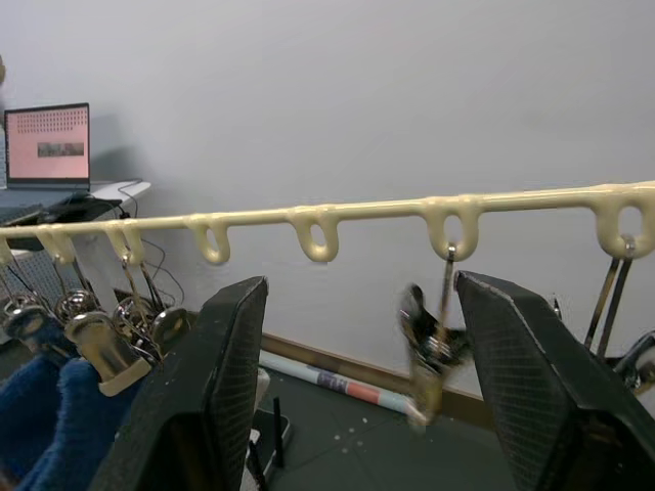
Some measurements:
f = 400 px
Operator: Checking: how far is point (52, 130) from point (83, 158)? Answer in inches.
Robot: 5.5 in
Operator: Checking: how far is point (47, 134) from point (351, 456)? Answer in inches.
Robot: 46.6 in
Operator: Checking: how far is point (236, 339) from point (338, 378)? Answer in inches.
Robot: 45.1 in
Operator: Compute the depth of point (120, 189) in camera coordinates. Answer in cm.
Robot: 102.3 cm
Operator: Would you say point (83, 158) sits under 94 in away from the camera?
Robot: yes
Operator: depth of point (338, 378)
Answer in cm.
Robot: 115.5 cm
